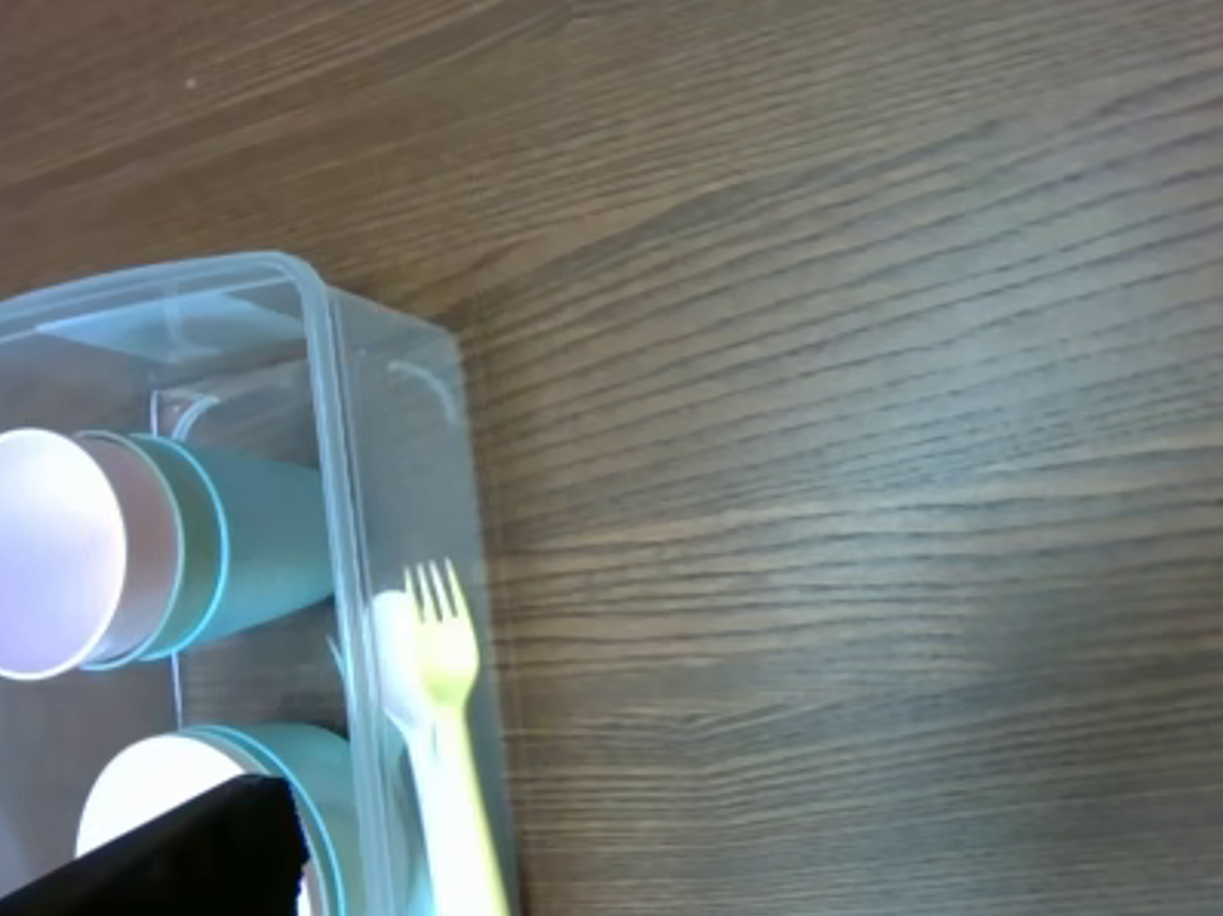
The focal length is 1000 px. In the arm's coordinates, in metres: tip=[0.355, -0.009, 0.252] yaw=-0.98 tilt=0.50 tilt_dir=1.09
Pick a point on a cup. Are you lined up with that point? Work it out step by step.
Cup: at (53, 545)
Where the gripper would land: (954, 578)
Offset right in the picture ~ -0.257 m
Offset up in the picture ~ 0.012 m
Picture right, in the arm's axes = (cos(yaw), sin(yaw)) = (cos(-0.98), sin(-0.98)) = (0.557, -0.830)
Picture up, in the arm's axes = (-sin(yaw), cos(yaw)) = (0.830, 0.557)
Move = offset right * picture right + offset up * picture up = -0.257 * (0.557, -0.830) + 0.012 * (0.830, 0.557) = (-0.133, 0.220) m
Target = tip + move = (0.355, -0.009) + (-0.133, 0.220) = (0.222, 0.211) m
Distance to move = sqrt((-0.133)**2 + 0.220**2) = 0.257 m
Lined up (within 0.02 m)? 0.257 >= 0.02, so no
